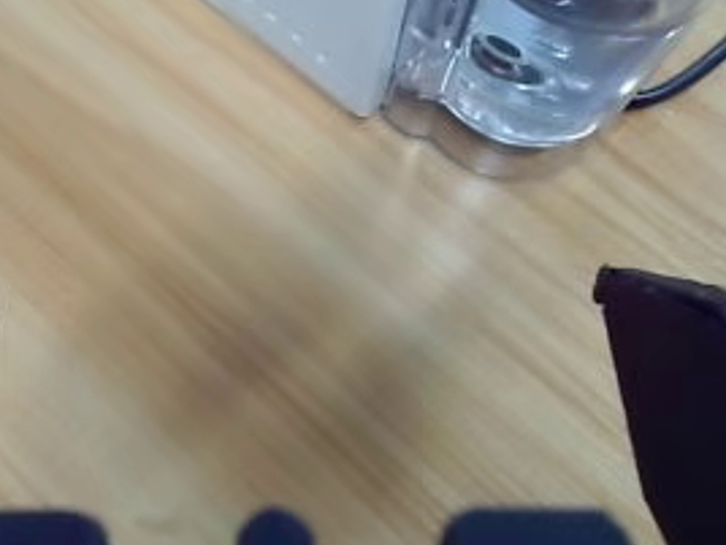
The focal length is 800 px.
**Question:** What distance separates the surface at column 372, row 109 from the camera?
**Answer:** It's about 11.6 inches away.

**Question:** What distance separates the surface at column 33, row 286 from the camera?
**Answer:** It's about 10.4 inches away.

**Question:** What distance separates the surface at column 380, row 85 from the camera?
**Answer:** It's about 11.0 inches away.

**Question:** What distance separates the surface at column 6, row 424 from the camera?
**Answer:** It's about 9.8 inches away.

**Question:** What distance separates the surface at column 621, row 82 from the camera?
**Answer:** It's about 9.7 inches away.

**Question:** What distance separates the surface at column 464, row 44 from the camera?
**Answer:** It's about 9.6 inches away.

